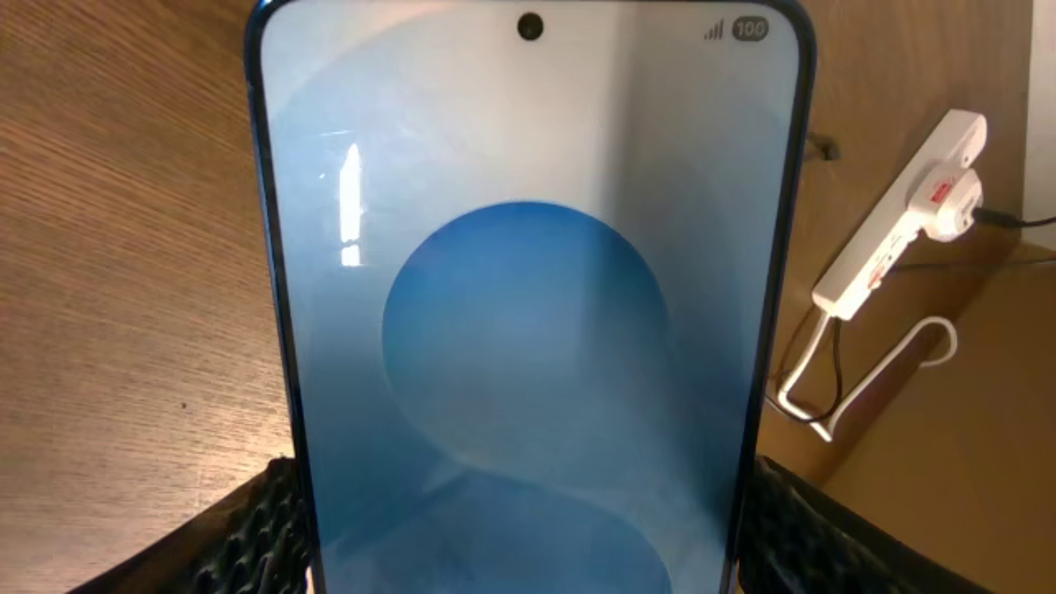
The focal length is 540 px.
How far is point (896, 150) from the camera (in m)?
0.453
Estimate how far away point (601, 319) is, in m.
0.084
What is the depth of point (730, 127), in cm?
7.6
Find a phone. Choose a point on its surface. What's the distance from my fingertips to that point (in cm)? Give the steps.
Where the fingertips would meet: pixel (523, 488), depth ~ 9.5 cm
Phone: pixel (530, 155), depth ~ 7.8 cm
Forward = object depth - fingertip depth = 7.8 - 9.5 = -1.7 cm
Right of the fingertips ~ 0.1 cm
Down from the fingertips ~ -5.4 cm
Straight-line distance = sqrt(forward**2 + right**2 + down**2) = sqrt((-1.7)**2 + 0.1**2 + (-5.4)**2) = 5.7 cm
